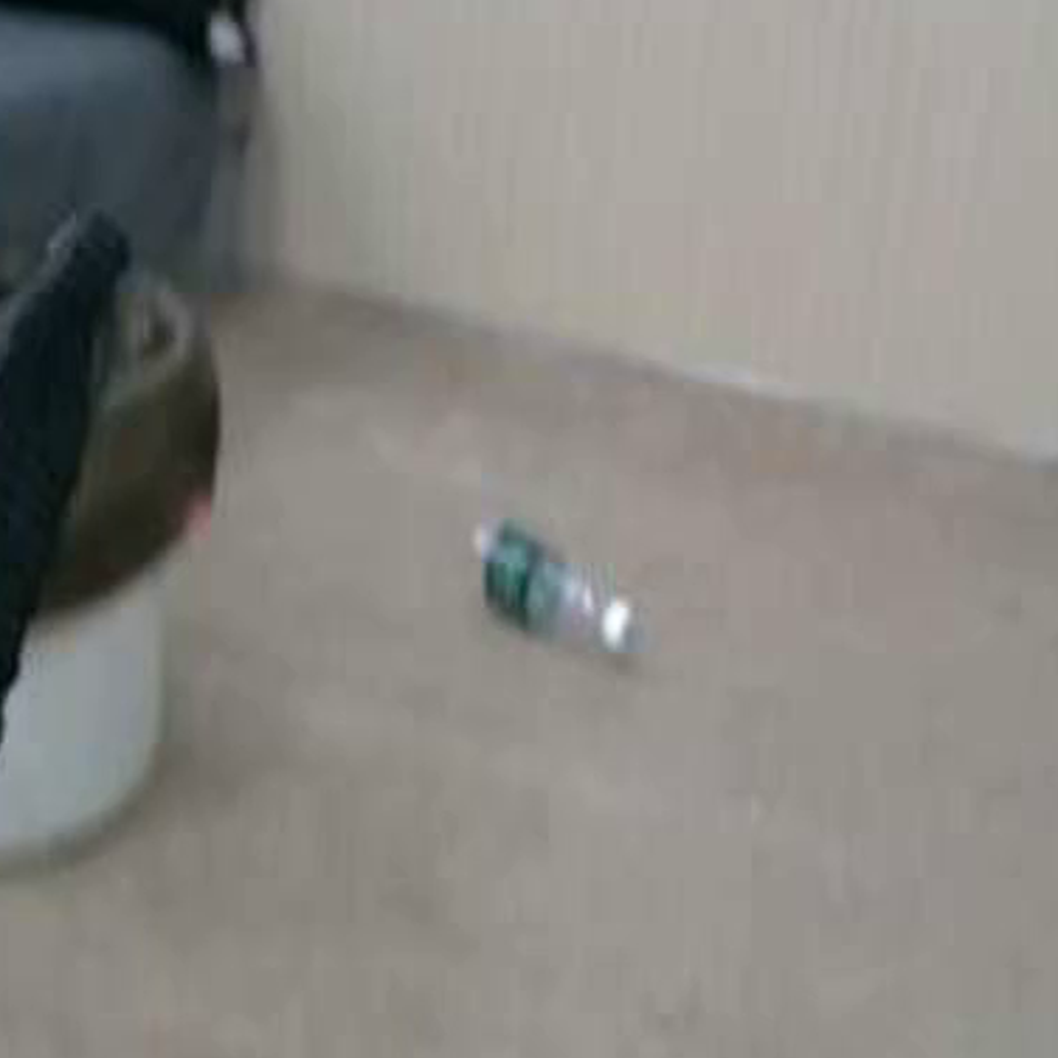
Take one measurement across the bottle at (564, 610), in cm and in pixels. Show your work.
Physical size ≈ 16.0 cm
Endpoints: (476, 546), (627, 655)
Apparent size = √((627 − 476)² + (655 − 546)²) = 186 px
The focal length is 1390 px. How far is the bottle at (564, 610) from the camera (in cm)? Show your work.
Depth = focal length × physical size / apparent size = 1390 × 16.0 / 186 = 119.6 cm
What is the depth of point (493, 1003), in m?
0.879
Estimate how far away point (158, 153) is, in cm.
165.5
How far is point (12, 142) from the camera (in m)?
1.399
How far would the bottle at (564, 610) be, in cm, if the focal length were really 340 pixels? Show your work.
Depth = focal length × physical size / apparent size = 340 × 16.0 / 186 = 29.2 cm
